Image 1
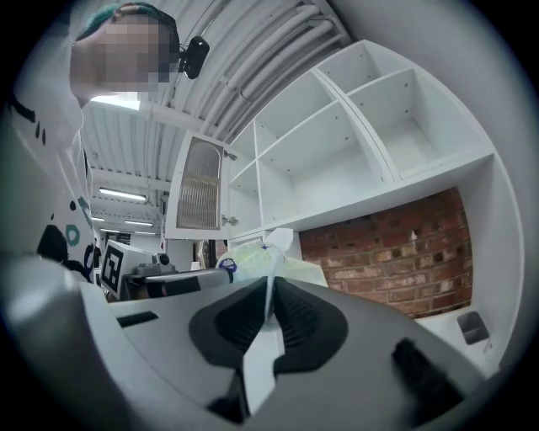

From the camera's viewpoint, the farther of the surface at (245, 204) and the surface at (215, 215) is the surface at (245, 204).
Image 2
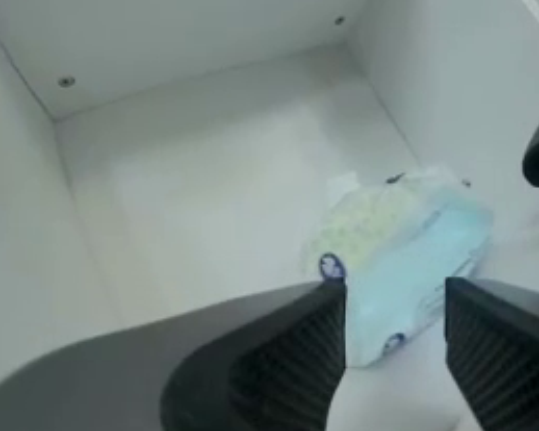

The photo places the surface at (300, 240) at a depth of 35.0 cm.
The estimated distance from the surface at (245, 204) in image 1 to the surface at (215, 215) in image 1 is 20.6 cm.
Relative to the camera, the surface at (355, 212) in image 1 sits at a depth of 36.6 cm.
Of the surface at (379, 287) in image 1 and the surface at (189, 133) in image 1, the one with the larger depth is the surface at (189, 133) in image 1.
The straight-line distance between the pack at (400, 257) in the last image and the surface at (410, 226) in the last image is 2.1 cm.
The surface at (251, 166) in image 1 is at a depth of 59.2 cm.
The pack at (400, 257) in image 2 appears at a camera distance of 17.4 cm.
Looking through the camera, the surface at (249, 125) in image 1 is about 67.1 cm away.
